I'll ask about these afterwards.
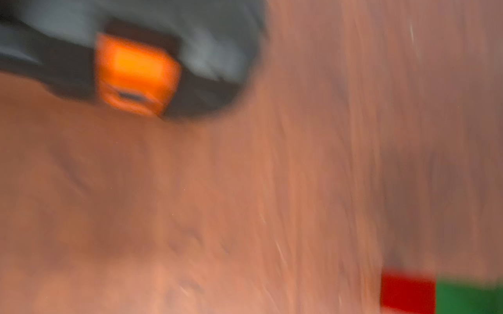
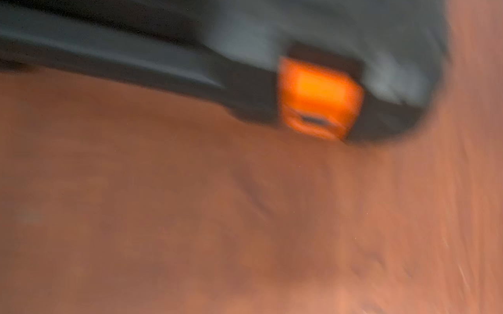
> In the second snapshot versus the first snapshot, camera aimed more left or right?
Left.
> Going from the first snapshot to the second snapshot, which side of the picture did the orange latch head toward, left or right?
Right.
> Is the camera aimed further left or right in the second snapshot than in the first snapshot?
Left.
